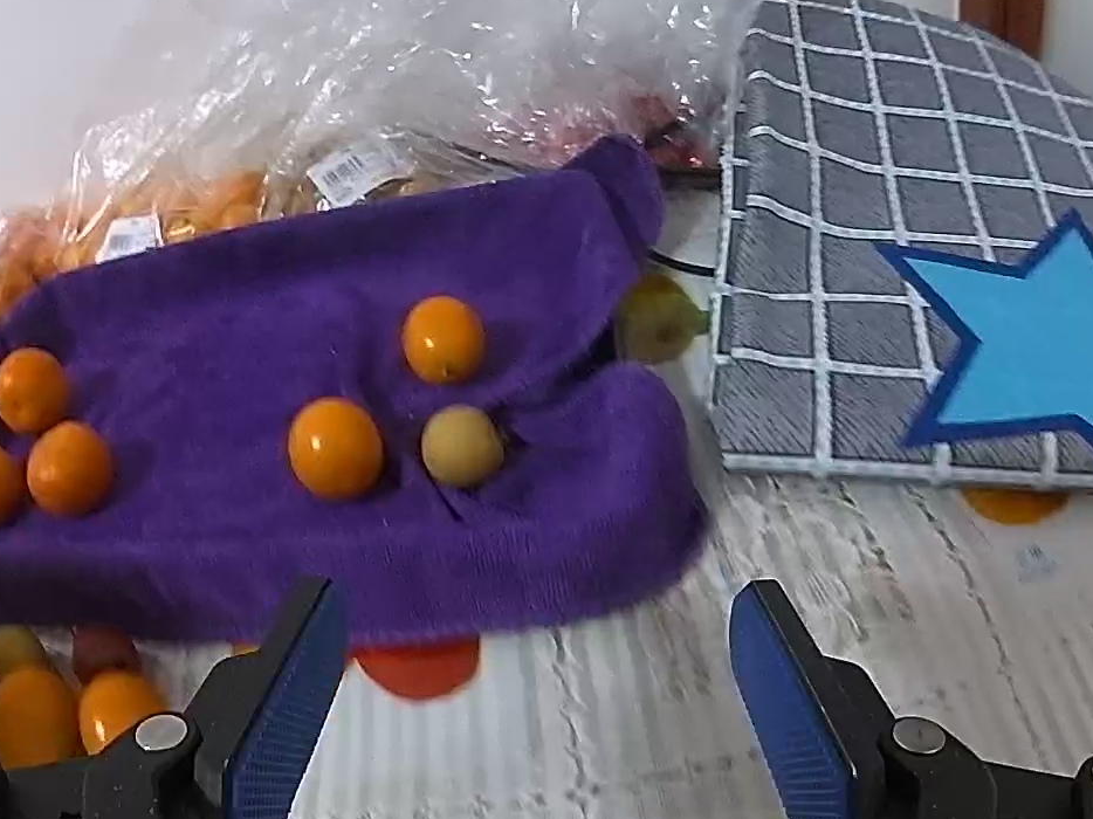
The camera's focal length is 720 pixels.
Q1. Which is nearer to us in this shot, the yellow fruit at (x=463, y=451) or the purple towel?
A1. The yellow fruit.

Q2. What's the range from the camera to the oval orange fruit at (x=67, y=473)? Roughly is fine.
A2. 25 cm.

